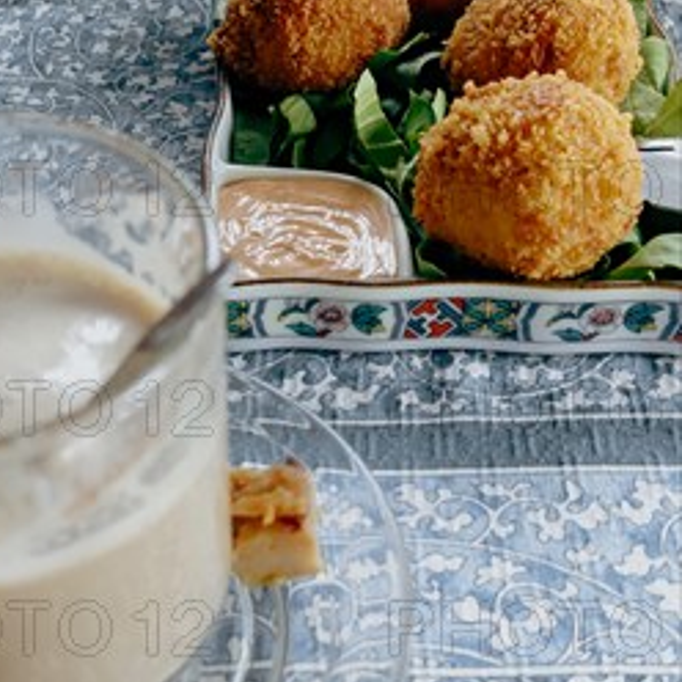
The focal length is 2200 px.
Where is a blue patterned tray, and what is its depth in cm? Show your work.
Location: (446, 298)
Endpoints: (232, 287), (677, 309)
Apparent size = sqrt((677 - 232)^2 + (309 - 287)^2) = 446 px
Real size: about 10.9 cm
Depth = focal length * real size / apparent size = 2200 * 10.9 / 446 = 53.8 cm
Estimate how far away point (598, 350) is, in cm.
54.0
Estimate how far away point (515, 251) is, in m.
0.54
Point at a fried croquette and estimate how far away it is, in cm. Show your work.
Location: (529, 177)
Endpoints: (416, 180), (639, 174)
Apparent size = sqrt((639 - 416)^2 + (180 - 174)^2) = 223 px
Real size: about 5.4 cm
Depth = focal length * real size / apparent size = 2200 * 5.4 / 223 = 53.3 cm
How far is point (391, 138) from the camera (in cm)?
58.8
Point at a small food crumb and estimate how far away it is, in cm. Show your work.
Location: (273, 523)
Endpoints: (270, 466), (276, 584)
Apparent size = sqrt((276 - 270)^2 + (584 - 466)^2) = 118 px
Real size: about 2.5 cm
Depth = focal length * real size / apparent size = 2200 * 2.5 / 118 = 46.6 cm
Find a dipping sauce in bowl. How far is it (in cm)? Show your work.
Location: (309, 229)
Endpoints: (218, 215), (405, 243)
Apparent size = sqrt((405 - 218)^2 + (243 - 215)^2) = 189 px
Real size: about 4.9 cm
Depth = focal length * real size / apparent size = 2200 * 4.9 / 189 = 57.0 cm
